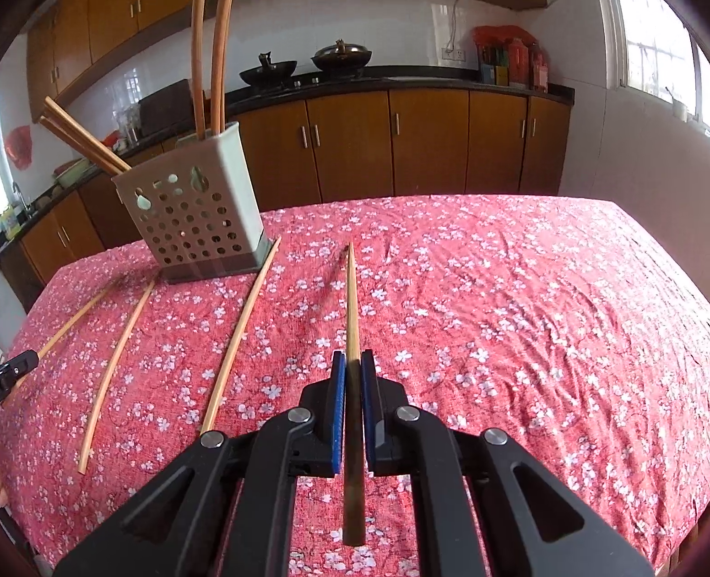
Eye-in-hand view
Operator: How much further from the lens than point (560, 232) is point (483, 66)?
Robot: Just about 98.3 cm.
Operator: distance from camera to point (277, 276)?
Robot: Around 27.6 cm.
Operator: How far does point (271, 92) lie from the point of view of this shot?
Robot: 116.1 cm or so.
